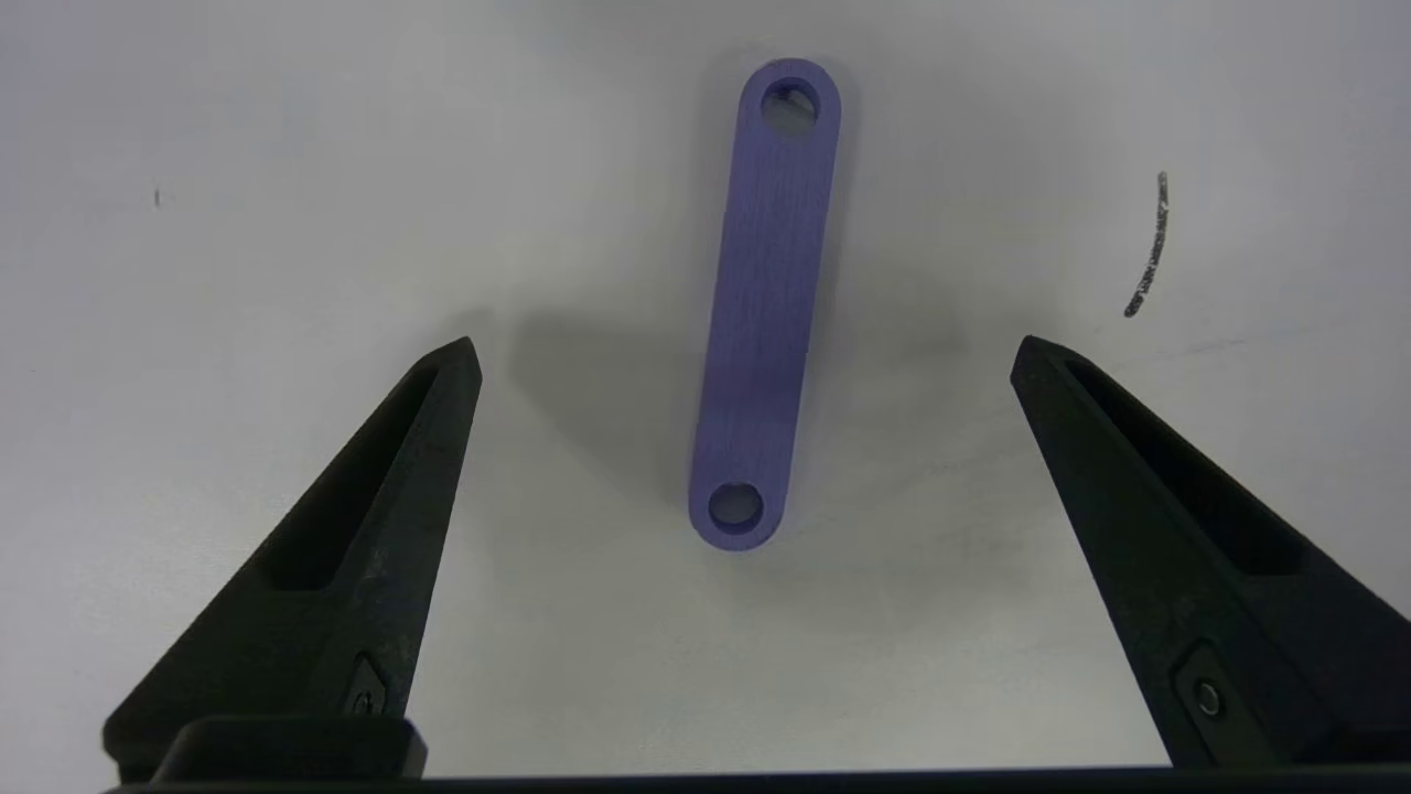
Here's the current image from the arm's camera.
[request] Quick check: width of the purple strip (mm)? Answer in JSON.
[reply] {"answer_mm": 18}
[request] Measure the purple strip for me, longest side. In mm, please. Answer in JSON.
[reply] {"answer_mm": 88}
